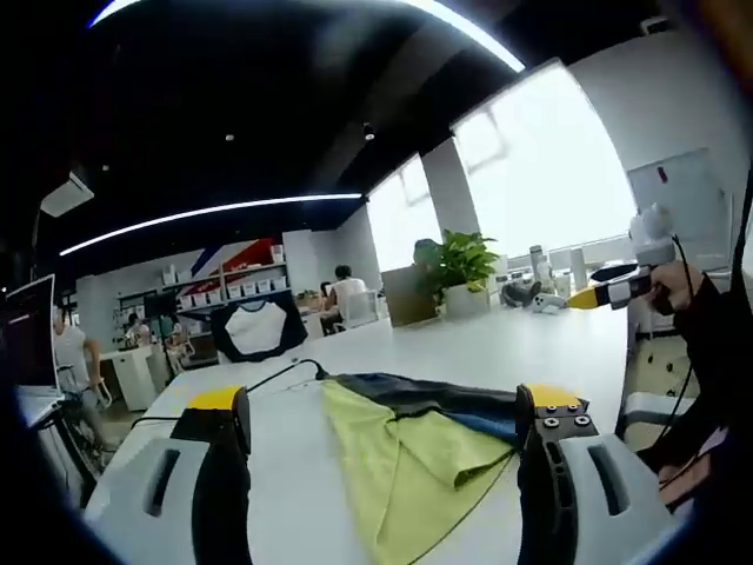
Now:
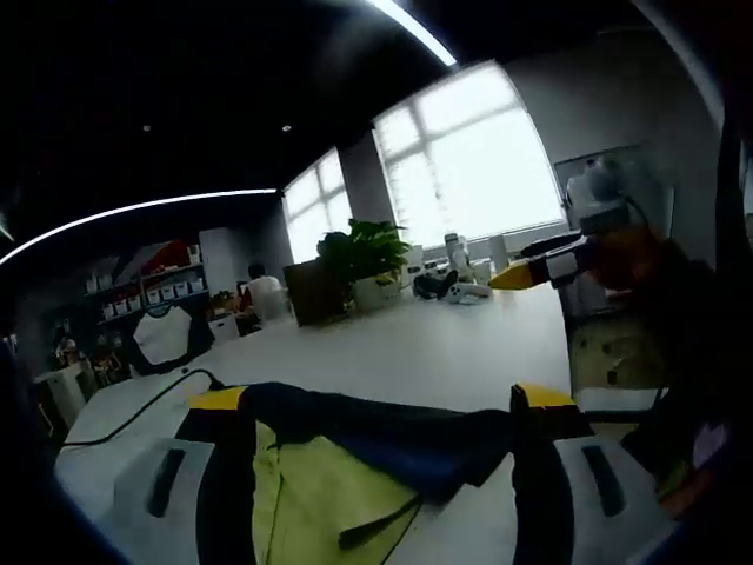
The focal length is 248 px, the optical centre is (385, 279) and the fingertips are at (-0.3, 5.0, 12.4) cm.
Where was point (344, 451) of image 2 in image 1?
[452, 421]
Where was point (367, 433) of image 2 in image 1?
[470, 409]
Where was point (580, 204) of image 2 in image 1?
[637, 240]
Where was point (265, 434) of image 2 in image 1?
[383, 412]
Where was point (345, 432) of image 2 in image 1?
[449, 408]
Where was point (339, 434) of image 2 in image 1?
[445, 410]
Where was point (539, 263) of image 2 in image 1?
[602, 288]
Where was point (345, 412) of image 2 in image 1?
[448, 394]
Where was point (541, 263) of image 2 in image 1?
[604, 289]
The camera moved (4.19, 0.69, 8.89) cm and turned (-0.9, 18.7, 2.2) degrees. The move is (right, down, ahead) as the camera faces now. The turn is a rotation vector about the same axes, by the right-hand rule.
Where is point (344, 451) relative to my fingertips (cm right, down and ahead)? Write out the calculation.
Same point in image 1: (452, 421)
Lens distortion: too large to triangulate
Estimated depth ≈ 20.2 cm
Right of the camera ≈ -4.1 cm
Down from the camera ≈ 17.2 cm
From the fingertips = (right, down, depth) − fingertips = (-4.1, 17.2, 20.2) − (-0.3, 5.0, 12.4) = (-3.8, 12.2, 7.8) cm
Between the fingers? no
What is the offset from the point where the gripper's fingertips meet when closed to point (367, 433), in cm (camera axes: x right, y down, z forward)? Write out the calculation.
Same point in image 1: (470, 409)
Lens distortion: noticeable, but triangulation still works here
Corrected for the turn = (470, 409) rotated by (0.9, -18.7, -2.2) degrees = (390, 395)
Parallax in y = 395 − 433 = -38 px
Pixels from centre = 395 − 279 = 116 px
Depth = (focal length × move down − pixels from centre × move ahead) / parallax = (248 × 0.69 − 116 × 8.89) / (-38) = (171.12 − 1031.24) / (-38) = -860.12 / (-38) = 22.6 cm
Right of the camera ≈ -1.9 cm
Down from the camera ≈ 16.4 cm
From the fingertips = (right, down, depth) − fingertips = (-1.9, 16.4, 22.6) − (-0.3, 5.0, 12.4) = (-1.6, 11.4, 10.2) cm
Between the fingers? no
